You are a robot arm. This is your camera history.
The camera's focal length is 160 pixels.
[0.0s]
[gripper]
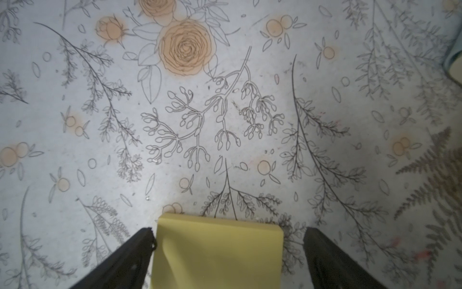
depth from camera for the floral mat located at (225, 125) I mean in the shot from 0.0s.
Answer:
The depth is 11.3 cm.
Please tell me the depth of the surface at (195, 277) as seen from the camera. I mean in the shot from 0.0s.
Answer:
That's 9.5 cm.
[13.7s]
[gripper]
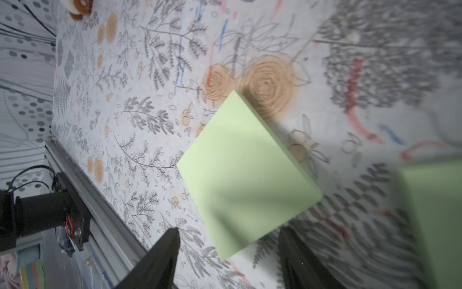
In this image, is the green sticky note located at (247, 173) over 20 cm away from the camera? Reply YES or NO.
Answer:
NO
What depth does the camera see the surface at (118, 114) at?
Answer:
Around 22.4 cm.
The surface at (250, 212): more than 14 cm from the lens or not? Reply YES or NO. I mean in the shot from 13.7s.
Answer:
NO
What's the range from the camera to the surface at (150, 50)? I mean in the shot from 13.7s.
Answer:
It's 17.9 cm away.
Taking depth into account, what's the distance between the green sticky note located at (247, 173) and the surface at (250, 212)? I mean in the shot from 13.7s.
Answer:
Estimated: 2.1 cm.
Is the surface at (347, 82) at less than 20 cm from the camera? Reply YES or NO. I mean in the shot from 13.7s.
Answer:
YES
